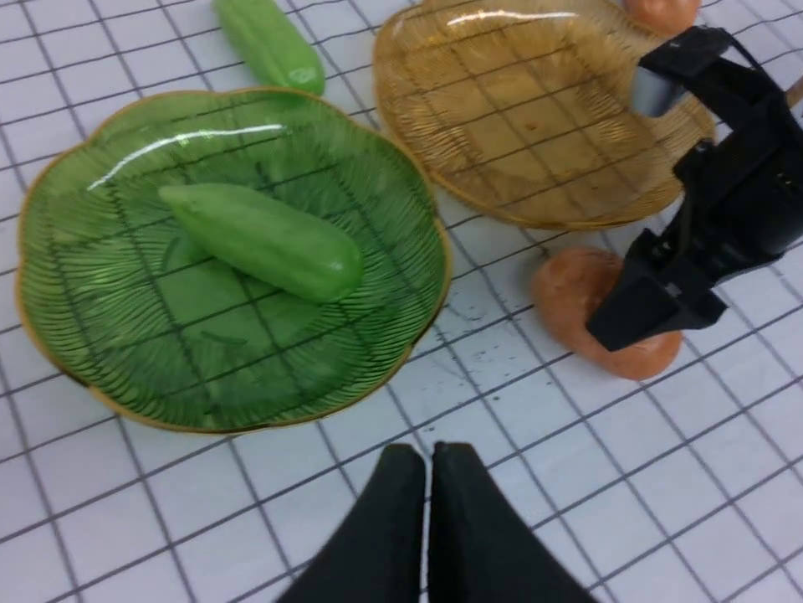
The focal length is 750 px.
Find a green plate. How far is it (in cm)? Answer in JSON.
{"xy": [126, 351], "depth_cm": 44.0}
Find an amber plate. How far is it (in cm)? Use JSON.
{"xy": [528, 126], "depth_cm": 57.9}
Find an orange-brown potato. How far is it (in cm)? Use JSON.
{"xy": [573, 289], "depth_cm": 44.3}
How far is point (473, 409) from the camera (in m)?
0.449
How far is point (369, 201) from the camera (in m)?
0.512
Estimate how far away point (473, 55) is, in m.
0.607
